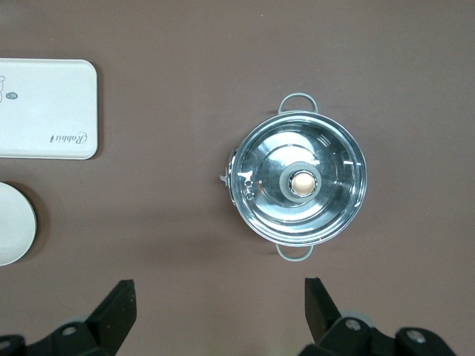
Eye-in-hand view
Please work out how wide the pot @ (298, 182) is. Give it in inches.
approx. 9.4 inches
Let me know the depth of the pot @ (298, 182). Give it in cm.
approx. 45.8 centimetres
